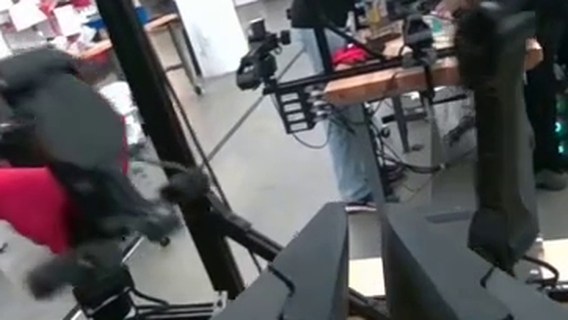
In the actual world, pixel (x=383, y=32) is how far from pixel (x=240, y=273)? 66.8 in
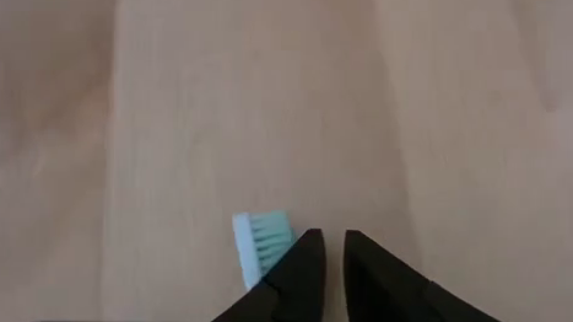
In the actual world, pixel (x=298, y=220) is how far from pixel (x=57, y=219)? 2.9 in
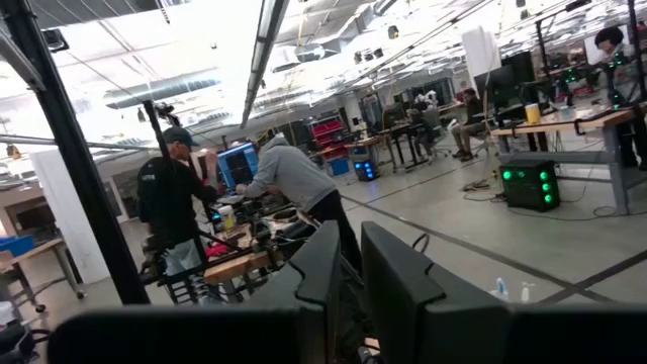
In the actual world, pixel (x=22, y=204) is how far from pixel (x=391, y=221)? 206.8 in
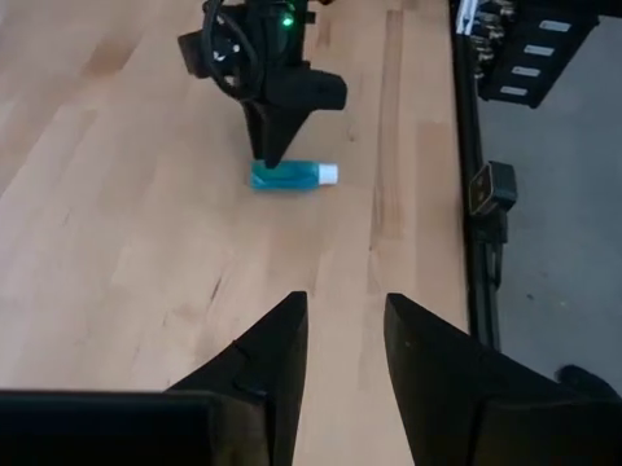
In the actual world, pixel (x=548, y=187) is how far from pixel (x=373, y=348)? 59.2 in
